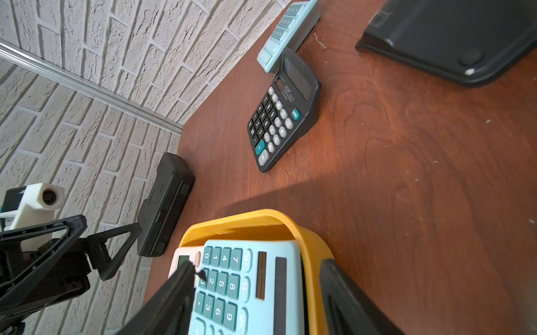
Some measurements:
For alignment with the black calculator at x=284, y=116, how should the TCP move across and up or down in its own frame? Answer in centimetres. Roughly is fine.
3 right; 3 up
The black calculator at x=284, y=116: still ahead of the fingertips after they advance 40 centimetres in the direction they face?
No.
